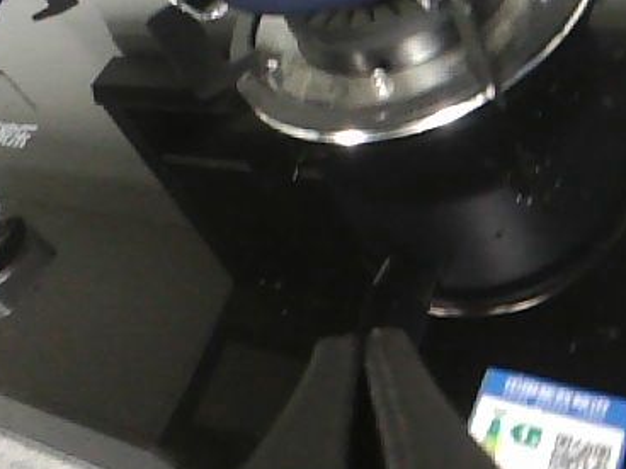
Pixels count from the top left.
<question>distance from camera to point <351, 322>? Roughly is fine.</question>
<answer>289 millimetres</answer>
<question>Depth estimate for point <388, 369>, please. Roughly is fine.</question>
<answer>101 millimetres</answer>
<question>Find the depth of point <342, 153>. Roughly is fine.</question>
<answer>343 millimetres</answer>
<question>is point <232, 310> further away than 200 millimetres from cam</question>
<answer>Yes</answer>
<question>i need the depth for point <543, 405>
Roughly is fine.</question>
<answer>238 millimetres</answer>
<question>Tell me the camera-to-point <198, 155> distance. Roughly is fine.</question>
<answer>388 millimetres</answer>
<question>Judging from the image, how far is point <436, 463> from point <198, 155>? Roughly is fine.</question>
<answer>319 millimetres</answer>
